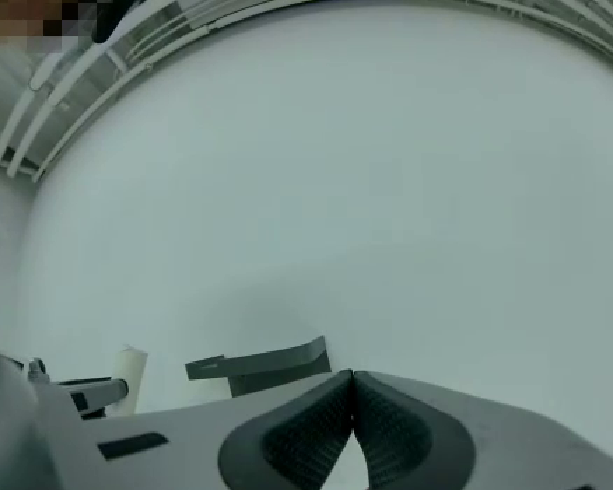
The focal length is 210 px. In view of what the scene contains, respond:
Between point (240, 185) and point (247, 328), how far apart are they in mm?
273

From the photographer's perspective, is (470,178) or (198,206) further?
(198,206)

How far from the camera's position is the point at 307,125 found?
44.4 centimetres

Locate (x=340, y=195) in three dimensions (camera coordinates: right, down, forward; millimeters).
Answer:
(58, -87, 362)

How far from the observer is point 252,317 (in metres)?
0.330

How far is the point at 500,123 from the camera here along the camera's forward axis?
13.26 inches

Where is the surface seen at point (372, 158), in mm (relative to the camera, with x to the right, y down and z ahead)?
(120, -165, 373)

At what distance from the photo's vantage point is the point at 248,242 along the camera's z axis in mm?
376

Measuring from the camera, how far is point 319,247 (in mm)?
339

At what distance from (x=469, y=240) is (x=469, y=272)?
0.055 m

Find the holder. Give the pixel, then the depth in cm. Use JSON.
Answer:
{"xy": [262, 363], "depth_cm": 21.4}

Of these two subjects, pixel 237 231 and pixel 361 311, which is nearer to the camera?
pixel 361 311

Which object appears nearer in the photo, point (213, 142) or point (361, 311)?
point (361, 311)

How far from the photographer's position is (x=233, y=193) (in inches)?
16.74

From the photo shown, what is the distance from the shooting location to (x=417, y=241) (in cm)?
30.2

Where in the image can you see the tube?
(128, 377)

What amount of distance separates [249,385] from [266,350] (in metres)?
0.063

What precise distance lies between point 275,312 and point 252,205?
20.3 centimetres

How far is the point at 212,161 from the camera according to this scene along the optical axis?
47.9 cm
